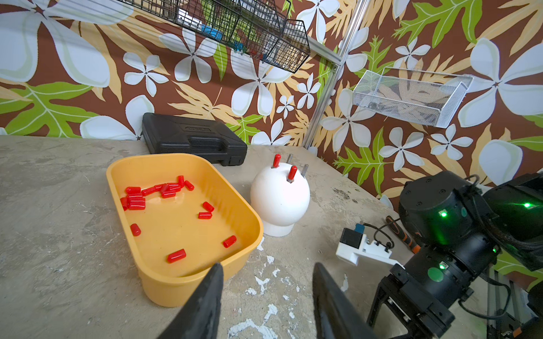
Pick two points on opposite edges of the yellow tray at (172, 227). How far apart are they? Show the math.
Actual size ≈ 16.1 cm
Edges: (127, 240), (245, 200)
Size in the image = √((245 - 127)² + (240 - 200)²) = 125 px
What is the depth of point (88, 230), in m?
0.262
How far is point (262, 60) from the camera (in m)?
0.488
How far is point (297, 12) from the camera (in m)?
0.631
